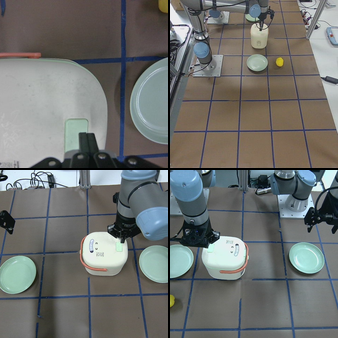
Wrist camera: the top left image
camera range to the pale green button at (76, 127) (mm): 180
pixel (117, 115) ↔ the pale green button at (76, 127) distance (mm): 217
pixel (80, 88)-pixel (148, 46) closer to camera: pixel (80, 88)
